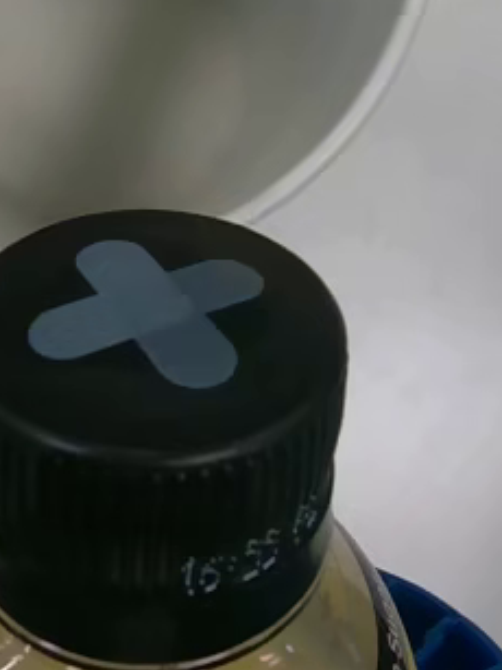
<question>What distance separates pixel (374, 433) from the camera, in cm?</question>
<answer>47.4 cm</answer>
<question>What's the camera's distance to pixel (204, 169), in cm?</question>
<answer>44.9 cm</answer>
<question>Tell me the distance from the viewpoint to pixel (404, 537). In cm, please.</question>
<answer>48.1 cm</answer>
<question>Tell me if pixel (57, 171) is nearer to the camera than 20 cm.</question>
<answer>no</answer>
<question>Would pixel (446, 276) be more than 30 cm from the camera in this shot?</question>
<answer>yes</answer>
